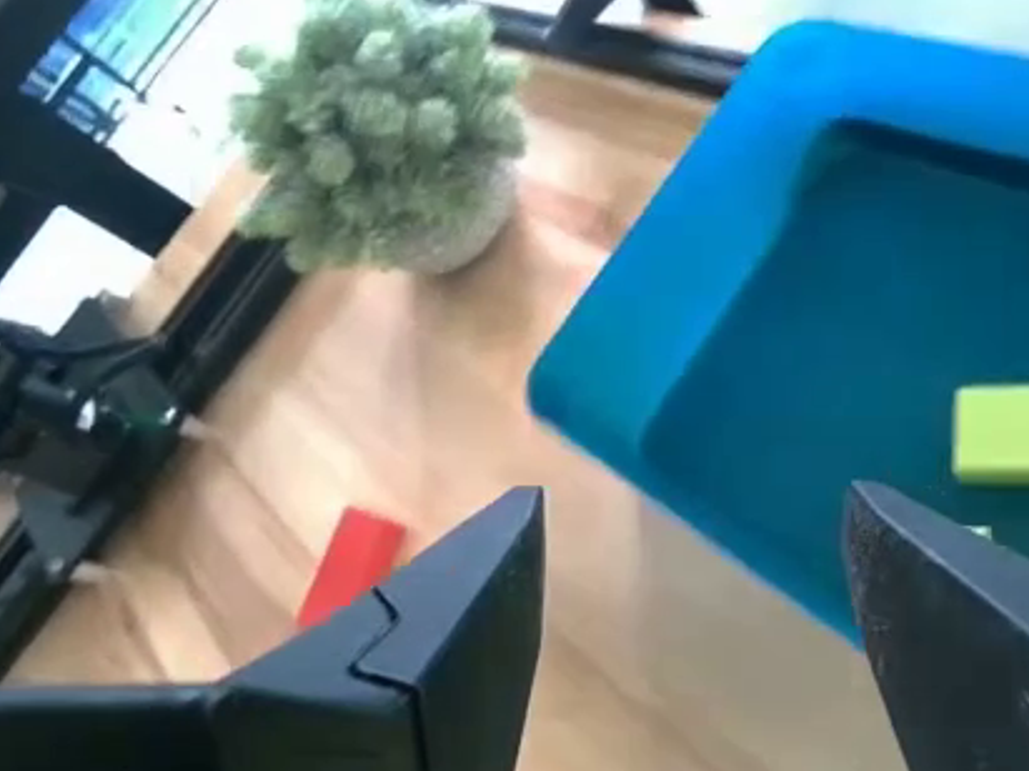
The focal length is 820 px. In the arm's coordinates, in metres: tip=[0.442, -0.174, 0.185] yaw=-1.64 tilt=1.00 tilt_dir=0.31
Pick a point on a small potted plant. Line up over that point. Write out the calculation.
Small potted plant: pixel (374, 111)
Going straight down, the gripper lands at: (961, 712)
Error right in the image ≈ -0.162 m
Error up in the image ≈ 0.225 m
Image right, in the arm's axes = (cos(yaw), sin(yaw)) = (cos(-1.64), sin(-1.64)) = (-0.069, -0.998)
Image up, in the arm's axes = (-sin(yaw), cos(yaw)) = (0.998, -0.069)
Move = error right × image right + error up × image up = -0.162 × (-0.069, -0.998) + 0.225 × (0.998, -0.069) = (0.236, 0.146) m
New position = tip + move = (0.442, -0.174) + (0.236, 0.146) = (0.678, -0.028) m
Length of the move = √(0.236² + 0.146²) = 0.278 m
Lined up before the move (within 0.02 m)? 0.278 ≥ 0.02, so no
